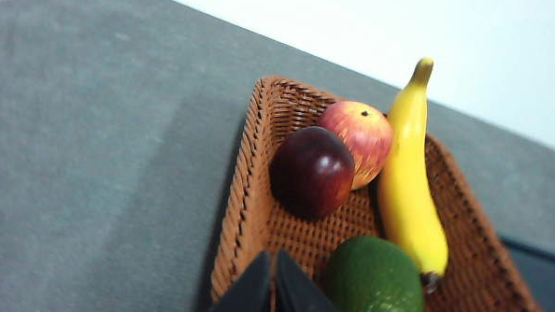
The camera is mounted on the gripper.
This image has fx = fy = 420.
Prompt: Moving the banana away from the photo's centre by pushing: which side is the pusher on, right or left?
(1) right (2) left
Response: (2)

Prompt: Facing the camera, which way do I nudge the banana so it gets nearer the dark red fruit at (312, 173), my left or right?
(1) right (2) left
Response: (1)

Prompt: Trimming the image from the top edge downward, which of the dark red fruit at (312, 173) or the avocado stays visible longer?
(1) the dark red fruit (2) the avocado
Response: (2)

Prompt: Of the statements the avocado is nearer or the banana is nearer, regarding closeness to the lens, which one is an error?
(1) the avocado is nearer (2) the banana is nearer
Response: (2)

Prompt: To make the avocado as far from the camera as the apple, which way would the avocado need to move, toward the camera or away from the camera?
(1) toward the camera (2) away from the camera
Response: (2)

